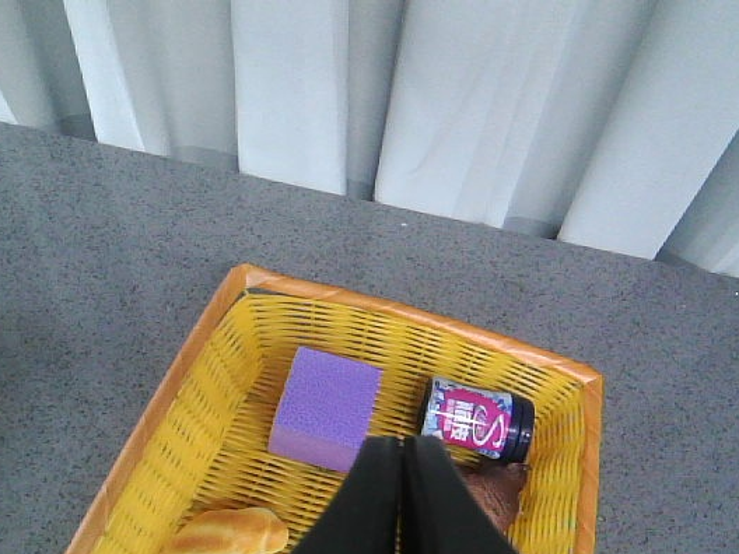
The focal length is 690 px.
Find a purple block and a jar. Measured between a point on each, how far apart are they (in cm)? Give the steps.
Purple block: at (326, 405), depth ~ 45.2 cm
Jar: at (484, 420), depth ~ 48.6 cm
Offset in the image plane ~ 10.9 cm
Depth offset = 48.6 - 45.2 = 3.4 cm
Distance = sqrt(offset in the image plane**2 + depth offset**2) = sqrt(10.9**2 + 3.4**2) = 11.4 cm
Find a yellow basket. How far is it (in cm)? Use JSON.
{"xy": [192, 458], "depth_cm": 45.5}
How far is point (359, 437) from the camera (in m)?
0.45
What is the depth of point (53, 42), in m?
0.60
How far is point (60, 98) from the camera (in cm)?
65.0
